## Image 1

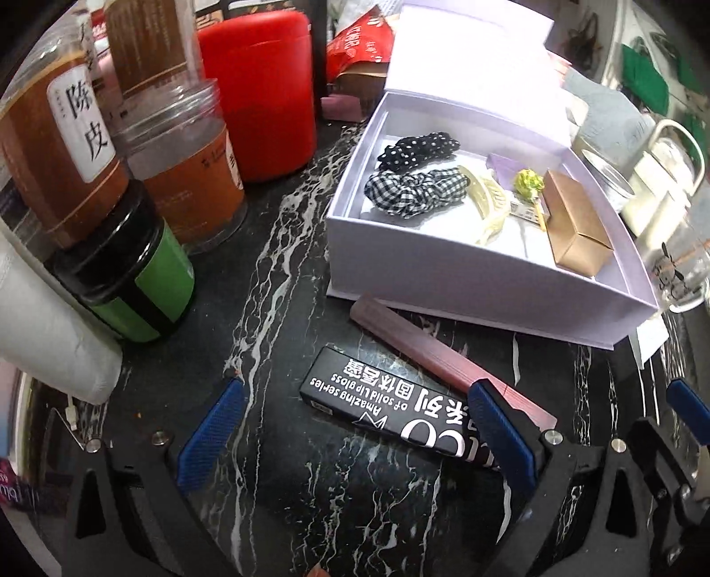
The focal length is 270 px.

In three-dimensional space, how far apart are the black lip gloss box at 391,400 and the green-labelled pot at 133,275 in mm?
Around 136 millimeters.
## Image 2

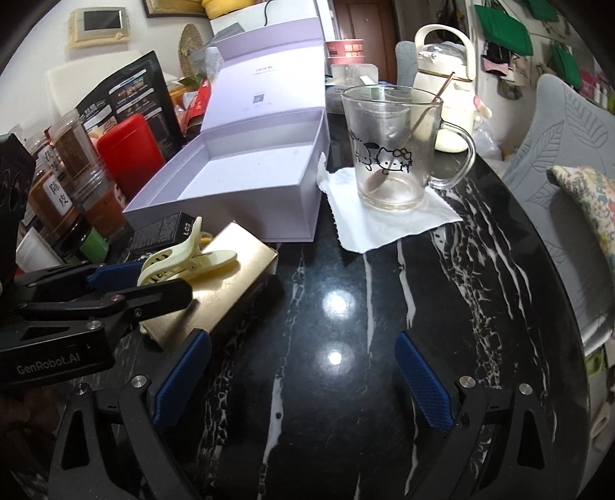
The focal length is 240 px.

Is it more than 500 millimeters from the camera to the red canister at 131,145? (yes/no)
No
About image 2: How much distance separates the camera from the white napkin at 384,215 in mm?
The depth is 209 millimeters.
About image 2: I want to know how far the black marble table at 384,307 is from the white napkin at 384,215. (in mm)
Close to 95 millimeters.
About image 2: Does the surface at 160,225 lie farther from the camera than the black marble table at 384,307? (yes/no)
Yes
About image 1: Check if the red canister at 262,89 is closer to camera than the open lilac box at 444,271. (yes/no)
No
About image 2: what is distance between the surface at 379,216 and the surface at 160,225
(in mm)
Around 199 millimeters.
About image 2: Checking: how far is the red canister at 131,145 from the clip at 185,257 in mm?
306 millimeters or so.
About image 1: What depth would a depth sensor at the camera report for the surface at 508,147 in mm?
It's 232 millimeters away.
